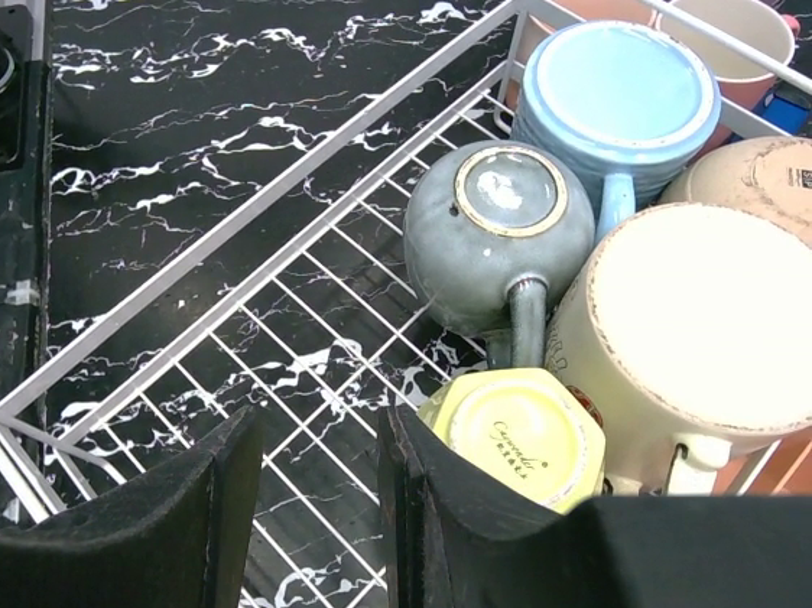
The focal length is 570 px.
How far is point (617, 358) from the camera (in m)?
0.21
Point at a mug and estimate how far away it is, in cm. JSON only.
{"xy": [620, 101], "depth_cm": 29.1}
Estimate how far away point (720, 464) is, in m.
0.20
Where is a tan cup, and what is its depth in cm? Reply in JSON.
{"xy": [743, 25], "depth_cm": 35.6}
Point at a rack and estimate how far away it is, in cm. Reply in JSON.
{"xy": [402, 360], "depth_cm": 37.9}
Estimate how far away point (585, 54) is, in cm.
30.4
